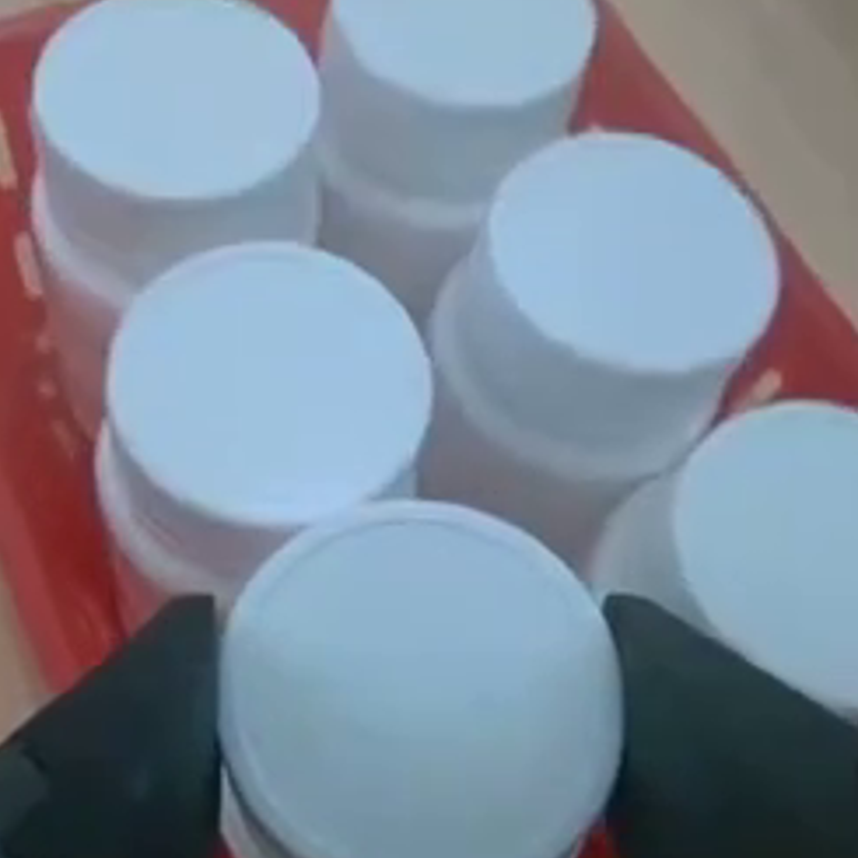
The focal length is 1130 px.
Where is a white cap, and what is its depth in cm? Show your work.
Pixel: (457, 43)
Edge pixels: (328, 38), (580, 77)
Apparent size = √((580 - 328)² + (77 - 38)²) = 255 px
True size ≈ 3.3 cm
Distance = focal length · true size / apparent size = 1130 · 3.3 / 255 = 14.6 cm
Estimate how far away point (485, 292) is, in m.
0.138
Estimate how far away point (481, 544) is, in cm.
10.3
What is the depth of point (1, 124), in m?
0.170
